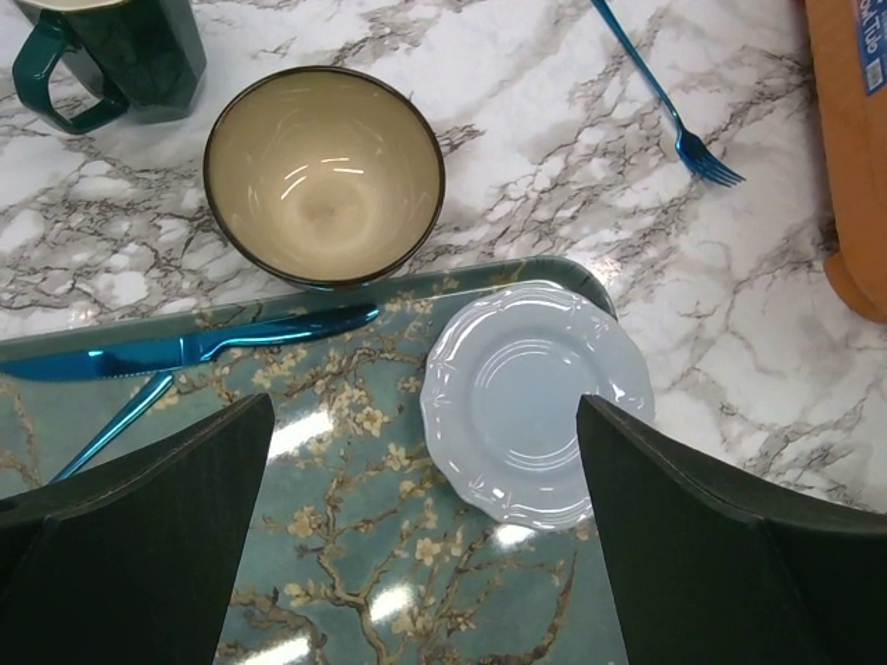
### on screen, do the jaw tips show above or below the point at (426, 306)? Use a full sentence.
The jaw tips appear below the point at (426, 306) in the image.

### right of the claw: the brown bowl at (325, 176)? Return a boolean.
false

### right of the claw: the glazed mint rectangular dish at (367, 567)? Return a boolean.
false

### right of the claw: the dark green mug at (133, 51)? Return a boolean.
false

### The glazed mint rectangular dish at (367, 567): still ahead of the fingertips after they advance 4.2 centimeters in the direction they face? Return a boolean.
false

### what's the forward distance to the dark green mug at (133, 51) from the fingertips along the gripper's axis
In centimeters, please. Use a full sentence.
Along where the gripper points, the separation between its tips and the dark green mug at (133, 51) is 21.0 centimeters.

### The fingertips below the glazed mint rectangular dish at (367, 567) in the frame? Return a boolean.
False.

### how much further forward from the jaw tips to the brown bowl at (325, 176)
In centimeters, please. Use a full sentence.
Ignoring sideways offset, the brown bowl at (325, 176) is ahead of the fingertips along the gripper's pointing direction by 21.9 centimeters.

